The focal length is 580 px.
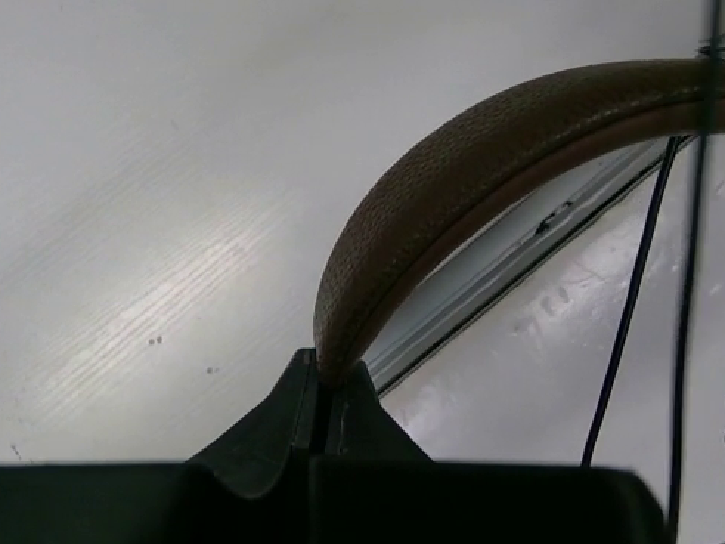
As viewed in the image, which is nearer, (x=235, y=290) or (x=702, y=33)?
(x=235, y=290)

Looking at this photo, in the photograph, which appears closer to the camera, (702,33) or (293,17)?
(293,17)

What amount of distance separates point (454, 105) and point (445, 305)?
5.35 inches

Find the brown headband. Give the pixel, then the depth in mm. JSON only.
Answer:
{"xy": [474, 163], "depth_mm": 106}

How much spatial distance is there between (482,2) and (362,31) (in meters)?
0.085

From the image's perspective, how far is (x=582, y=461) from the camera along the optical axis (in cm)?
41.0

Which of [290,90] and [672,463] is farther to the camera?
[672,463]

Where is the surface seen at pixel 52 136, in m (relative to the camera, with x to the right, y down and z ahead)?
(-0.200, -0.087, 0.373)

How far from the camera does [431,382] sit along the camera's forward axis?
399mm

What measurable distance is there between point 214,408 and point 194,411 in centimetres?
1.4

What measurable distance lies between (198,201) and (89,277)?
0.087 meters

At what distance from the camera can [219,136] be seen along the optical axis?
38.4 cm

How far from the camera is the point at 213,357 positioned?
15.20 inches

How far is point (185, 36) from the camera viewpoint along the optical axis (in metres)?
0.381

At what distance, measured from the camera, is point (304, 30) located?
38.9cm

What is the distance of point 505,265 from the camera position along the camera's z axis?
1.344ft

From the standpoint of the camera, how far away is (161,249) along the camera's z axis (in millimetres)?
381

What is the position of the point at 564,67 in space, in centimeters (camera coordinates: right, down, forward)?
(14.0, -14.1, 40.8)
